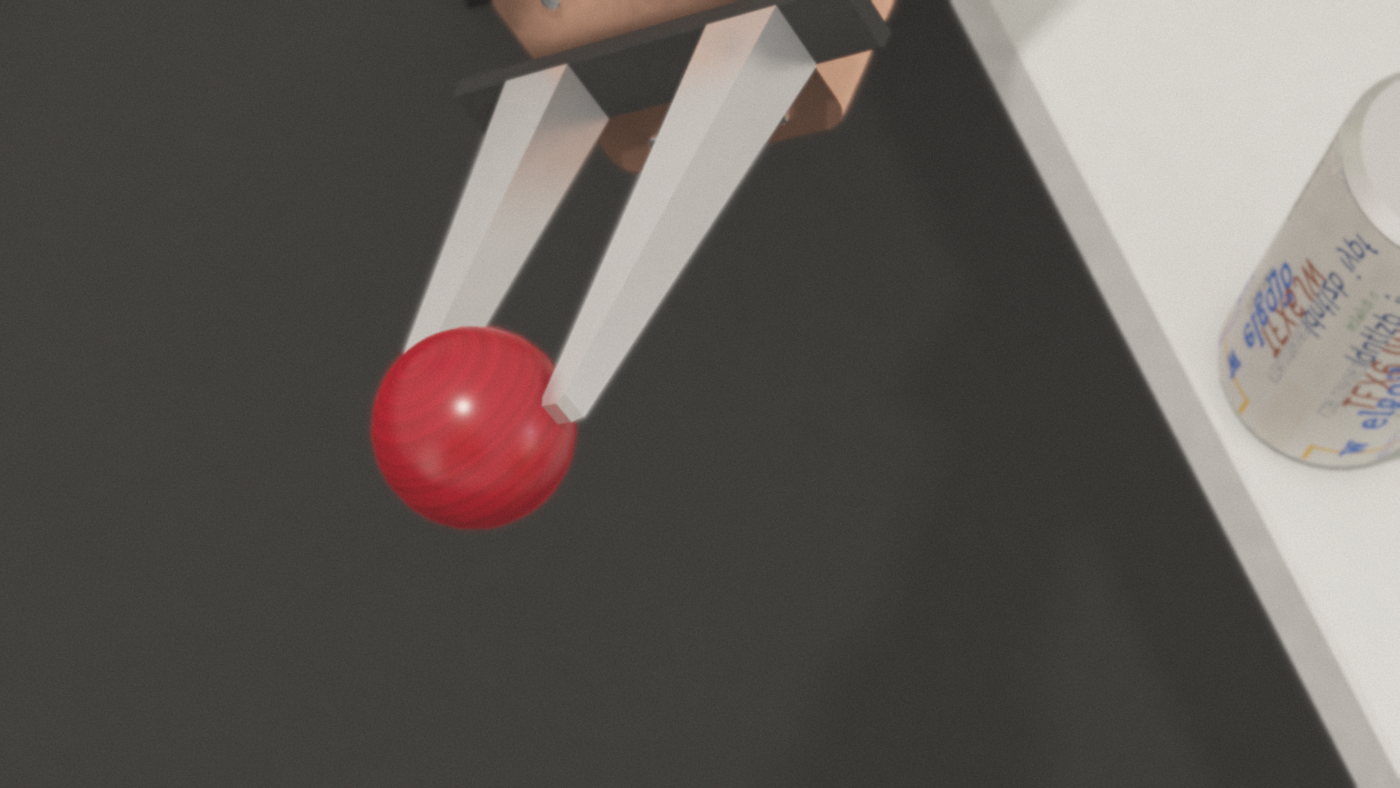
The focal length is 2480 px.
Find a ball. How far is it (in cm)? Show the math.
Location: (470, 428)
Edge pixels: (436, 333), (506, 523)
Apparent span = √((506 - 436)² + (523 - 333)²) = 202 px
Actual span ≈ 3.9 cm
Distance = focal length · actual span / apparent span = 2480 · 3.9 / 202 = 47.9 cm
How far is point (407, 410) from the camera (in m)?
0.468
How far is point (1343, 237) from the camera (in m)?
0.662
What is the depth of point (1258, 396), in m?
0.735
